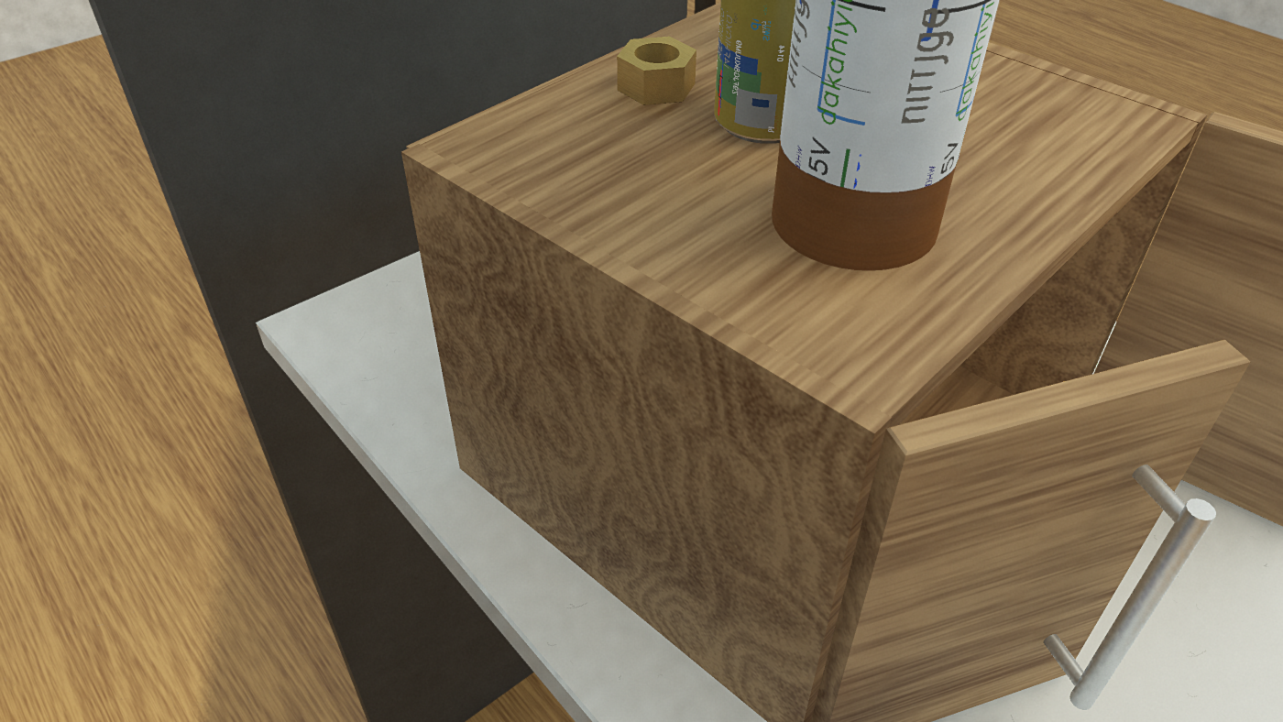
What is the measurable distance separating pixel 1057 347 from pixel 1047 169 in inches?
7.98

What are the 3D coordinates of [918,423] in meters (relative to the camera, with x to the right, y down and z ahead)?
(0.101, 0.023, 0.354)

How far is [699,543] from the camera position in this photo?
0.479m

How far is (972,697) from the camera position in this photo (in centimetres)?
51.9

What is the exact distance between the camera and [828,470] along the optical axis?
1.242ft

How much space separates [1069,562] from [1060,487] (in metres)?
0.069

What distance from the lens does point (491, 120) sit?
0.515 meters

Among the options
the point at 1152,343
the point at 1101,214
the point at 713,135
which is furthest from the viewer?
the point at 1152,343

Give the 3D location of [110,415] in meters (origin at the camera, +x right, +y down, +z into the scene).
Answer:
(-1.094, 0.112, 1.999)

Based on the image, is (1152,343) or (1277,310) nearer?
(1277,310)

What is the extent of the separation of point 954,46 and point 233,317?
69.5 centimetres

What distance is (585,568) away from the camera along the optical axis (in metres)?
0.593

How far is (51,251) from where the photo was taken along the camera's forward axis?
7.912 ft

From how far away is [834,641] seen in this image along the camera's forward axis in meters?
0.448

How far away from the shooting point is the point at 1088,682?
1.537 ft

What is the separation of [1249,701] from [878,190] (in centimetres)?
37.9
